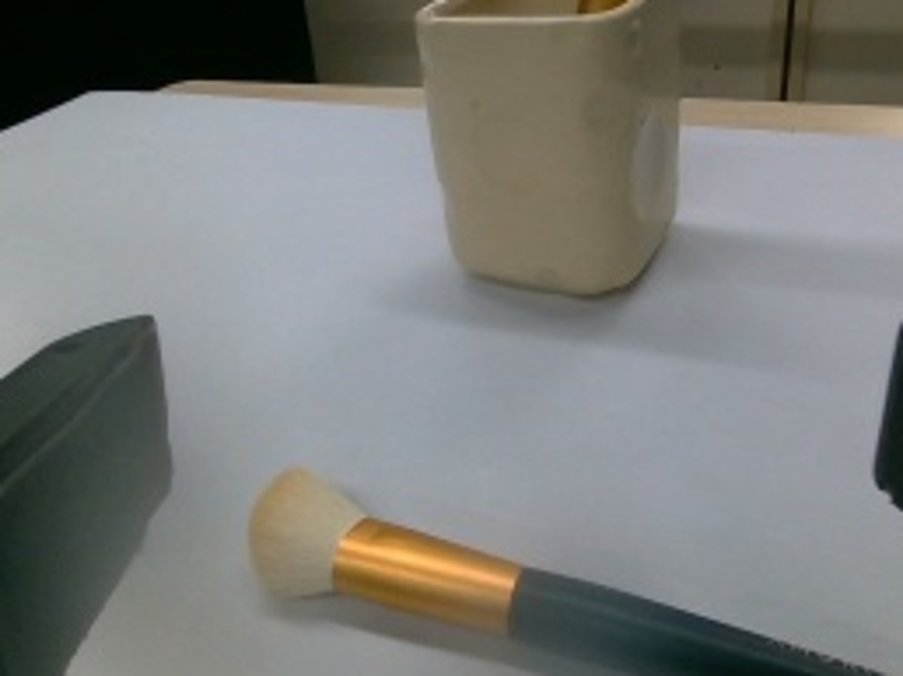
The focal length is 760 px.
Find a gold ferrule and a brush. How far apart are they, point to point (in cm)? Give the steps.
Gold ferrule: at (407, 569), depth ≈ 18.6 cm
Brush: at (323, 548), depth ≈ 19.2 cm
Gap in the image plane ≈ 2.2 cm
Depth gap = 19.2 − 18.6 = 0.6 cm
Distance = √(gap in the image plane² + depth gap²) = √(2.2² + 0.6²) = 2.3 cm
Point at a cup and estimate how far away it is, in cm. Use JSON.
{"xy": [551, 78], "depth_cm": 24.9}
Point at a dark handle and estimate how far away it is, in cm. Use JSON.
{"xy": [575, 618], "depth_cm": 17.0}
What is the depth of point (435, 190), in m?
0.404
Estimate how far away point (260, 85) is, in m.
0.714
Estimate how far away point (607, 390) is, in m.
0.252
